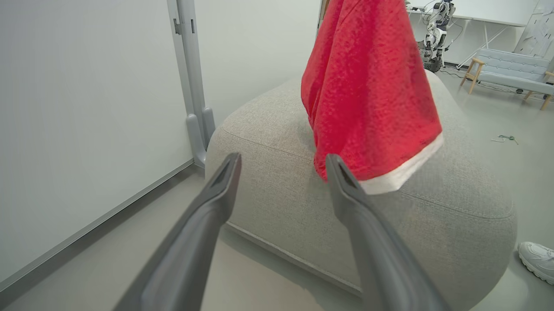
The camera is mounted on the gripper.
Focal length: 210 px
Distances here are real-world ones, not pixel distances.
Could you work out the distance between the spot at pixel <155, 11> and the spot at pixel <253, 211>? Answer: 51.1 centimeters.
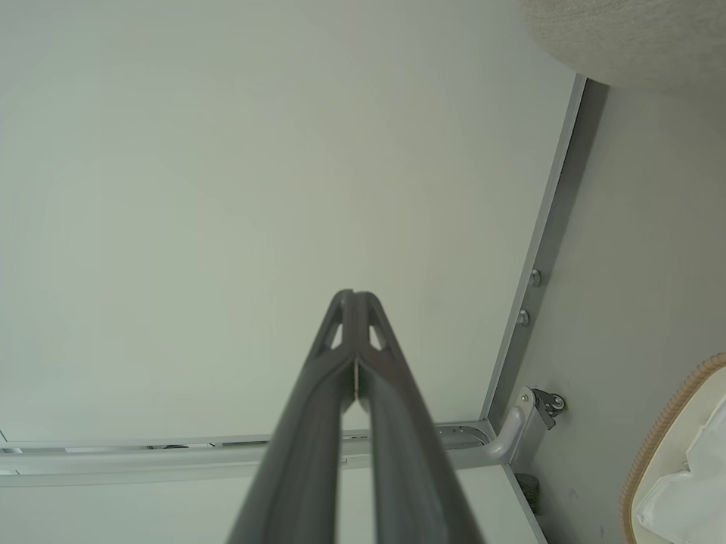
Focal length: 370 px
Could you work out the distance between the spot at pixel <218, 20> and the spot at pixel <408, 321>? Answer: 61.8 centimeters.
